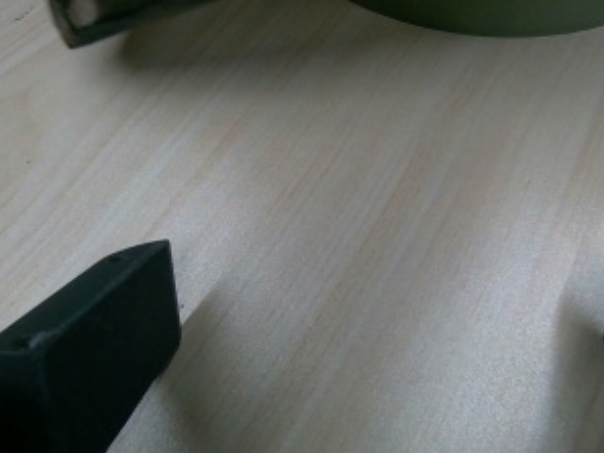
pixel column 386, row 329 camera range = 9.5 cm.
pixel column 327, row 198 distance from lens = 11.2 cm.
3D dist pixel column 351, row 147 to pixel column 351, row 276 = 3.7 cm.
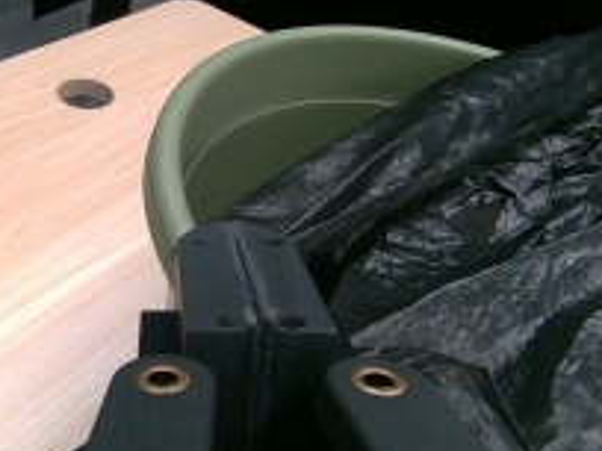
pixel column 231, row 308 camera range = 8.6 cm.
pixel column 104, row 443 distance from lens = 5.9 cm.
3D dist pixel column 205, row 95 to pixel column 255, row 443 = 15.2 cm.
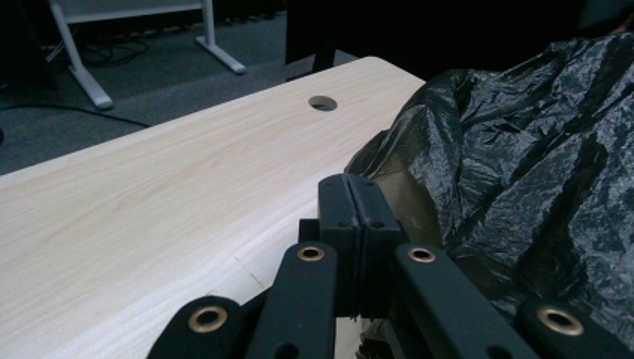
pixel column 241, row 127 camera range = 47.1 cm.
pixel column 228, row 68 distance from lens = 189.7 cm.
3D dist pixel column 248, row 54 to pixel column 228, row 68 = 22.6 cm.
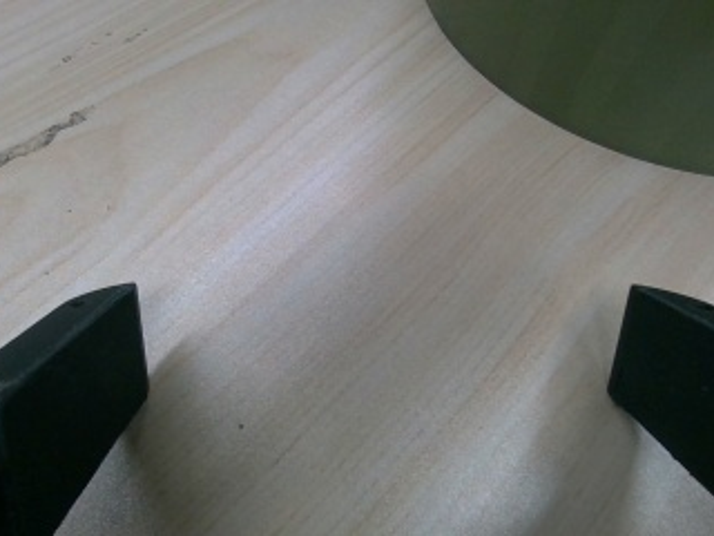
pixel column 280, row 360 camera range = 9.8 cm.
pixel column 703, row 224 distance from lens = 11.8 cm.
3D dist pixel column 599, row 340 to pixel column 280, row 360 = 6.7 cm.
